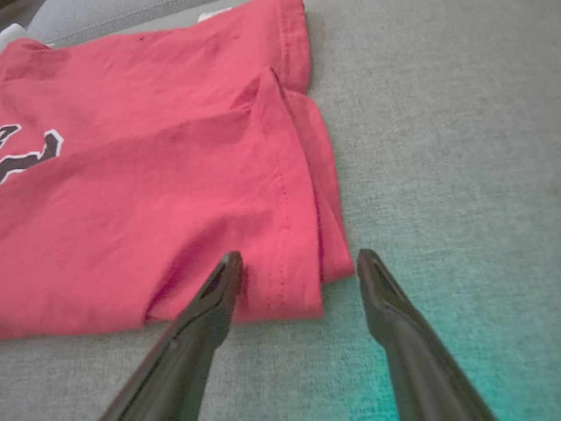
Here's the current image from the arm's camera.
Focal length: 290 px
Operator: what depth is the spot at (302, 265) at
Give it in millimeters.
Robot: Approx. 100 mm.
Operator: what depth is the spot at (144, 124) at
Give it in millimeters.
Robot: Approx. 161 mm.
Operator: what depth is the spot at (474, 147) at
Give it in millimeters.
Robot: Approx. 126 mm.
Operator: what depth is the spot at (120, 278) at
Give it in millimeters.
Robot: Approx. 117 mm.
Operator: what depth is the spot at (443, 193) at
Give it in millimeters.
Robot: Approx. 118 mm.
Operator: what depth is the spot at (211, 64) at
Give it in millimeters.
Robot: Approx. 179 mm.
